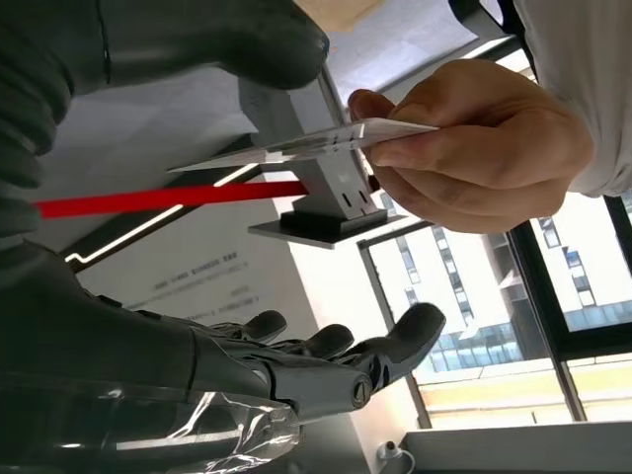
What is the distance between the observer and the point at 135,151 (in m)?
3.045

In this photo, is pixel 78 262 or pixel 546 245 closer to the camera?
pixel 546 245

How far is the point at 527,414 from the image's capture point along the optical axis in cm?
390.7

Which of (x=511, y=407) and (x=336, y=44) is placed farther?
(x=511, y=407)

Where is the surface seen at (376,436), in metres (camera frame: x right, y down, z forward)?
(0.514, 1.691, 3.540)

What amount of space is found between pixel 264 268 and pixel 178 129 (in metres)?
1.335

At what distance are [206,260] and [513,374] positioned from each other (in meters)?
3.096

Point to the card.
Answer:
(305, 148)

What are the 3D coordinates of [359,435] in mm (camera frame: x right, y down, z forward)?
(352, 1590, 3350)

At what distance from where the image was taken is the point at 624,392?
345.2 centimetres

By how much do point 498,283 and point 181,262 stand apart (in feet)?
10.024

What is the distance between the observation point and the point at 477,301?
403.9cm

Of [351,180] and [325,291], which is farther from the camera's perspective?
[325,291]

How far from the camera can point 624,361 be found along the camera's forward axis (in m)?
3.437

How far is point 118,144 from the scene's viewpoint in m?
2.804

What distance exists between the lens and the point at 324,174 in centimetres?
132.8

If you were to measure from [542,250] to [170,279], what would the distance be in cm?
352.8

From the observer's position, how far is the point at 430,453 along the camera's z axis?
3.807 m
